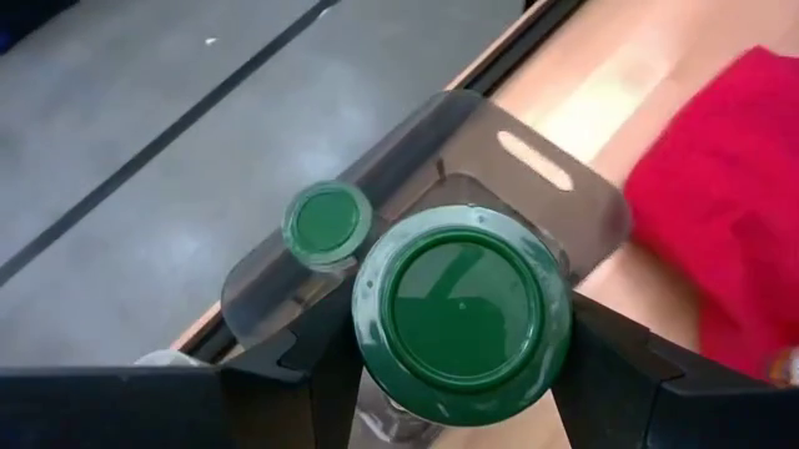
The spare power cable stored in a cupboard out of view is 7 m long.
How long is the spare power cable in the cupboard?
7 m
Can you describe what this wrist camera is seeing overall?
The camera looks down past dark gripper fingers holding a round object with a green top. Below it are a smoky translucent item with a slot-shaped opening and another round green-topped object, near the edge of a light wood-toned surface. Bright red fabric lies on one side, and a grey surface with a dark line crossing it is on the other.
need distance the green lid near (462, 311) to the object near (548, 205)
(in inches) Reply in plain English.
As the crow flies, the green lid near (462, 311) to the object near (548, 205) is 9.9 inches.
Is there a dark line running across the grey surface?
Yes, a dark straight line crosses the grey surface.
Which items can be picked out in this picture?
Two round green-topped objects, a smoky translucent item with a slot, a piece of red fabric and dark gripper fingers are in view.
